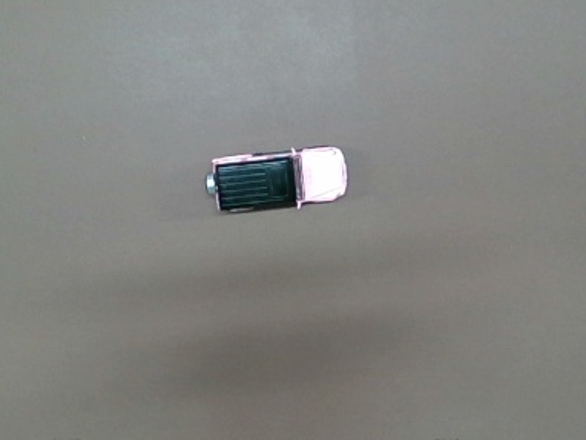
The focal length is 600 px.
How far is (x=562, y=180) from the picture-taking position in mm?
599

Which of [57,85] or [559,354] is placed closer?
[57,85]

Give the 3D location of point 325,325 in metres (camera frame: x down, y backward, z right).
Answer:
(0.109, -0.613, 0.034)

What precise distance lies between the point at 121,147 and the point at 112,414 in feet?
0.909

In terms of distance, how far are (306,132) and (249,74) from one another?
0.078 metres

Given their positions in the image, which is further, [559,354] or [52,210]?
[559,354]

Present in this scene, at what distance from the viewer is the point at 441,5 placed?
57.0 cm

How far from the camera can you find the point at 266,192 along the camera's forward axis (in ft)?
1.813

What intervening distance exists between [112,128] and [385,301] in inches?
12.68

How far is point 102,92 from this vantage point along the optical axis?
571 mm

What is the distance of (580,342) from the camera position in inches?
24.62

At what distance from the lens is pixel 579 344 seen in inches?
24.62

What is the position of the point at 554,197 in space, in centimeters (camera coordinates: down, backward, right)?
(-2.3, -60.1, 26.6)

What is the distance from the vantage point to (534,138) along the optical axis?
59.2 cm

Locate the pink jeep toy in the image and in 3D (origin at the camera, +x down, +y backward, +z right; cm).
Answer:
(279, 180), at (-3.7, -55.3, -1.2)

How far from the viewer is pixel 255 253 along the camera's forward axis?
0.600 metres

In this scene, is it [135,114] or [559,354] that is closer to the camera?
[135,114]

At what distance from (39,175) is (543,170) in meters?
0.501
